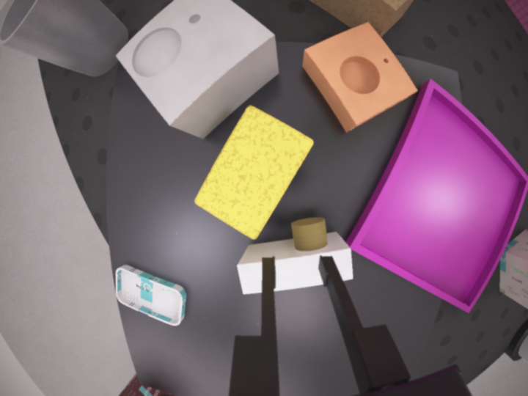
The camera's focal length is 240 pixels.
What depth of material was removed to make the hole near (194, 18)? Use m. 0.004 m.
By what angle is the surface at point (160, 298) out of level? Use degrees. 0 deg.
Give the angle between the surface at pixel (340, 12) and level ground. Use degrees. 90 deg.
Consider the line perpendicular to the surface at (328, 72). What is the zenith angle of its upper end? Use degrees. 0 deg.
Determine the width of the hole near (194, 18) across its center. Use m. 0.010 m.
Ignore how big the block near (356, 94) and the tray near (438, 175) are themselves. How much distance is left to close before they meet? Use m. 0.015 m.
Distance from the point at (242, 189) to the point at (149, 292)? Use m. 0.179 m.
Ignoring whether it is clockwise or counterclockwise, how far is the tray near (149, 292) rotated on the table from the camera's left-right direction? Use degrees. 13 deg.
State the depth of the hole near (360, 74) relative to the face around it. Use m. 0.012 m.
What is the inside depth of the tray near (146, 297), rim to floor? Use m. 0.009 m.
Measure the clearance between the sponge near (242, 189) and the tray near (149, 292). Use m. 0.104 m.
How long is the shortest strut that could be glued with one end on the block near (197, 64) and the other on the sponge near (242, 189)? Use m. 0.019 m.
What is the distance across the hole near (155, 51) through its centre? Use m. 0.046 m.
